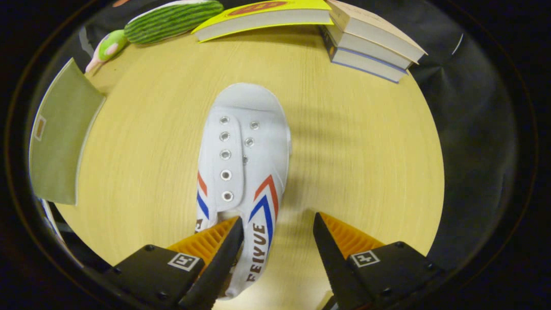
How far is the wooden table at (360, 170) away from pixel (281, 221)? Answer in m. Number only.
0.121
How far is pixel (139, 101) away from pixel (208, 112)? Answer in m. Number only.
0.152
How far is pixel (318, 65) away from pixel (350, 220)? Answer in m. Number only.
0.277
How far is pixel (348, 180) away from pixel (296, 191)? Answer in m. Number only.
0.067
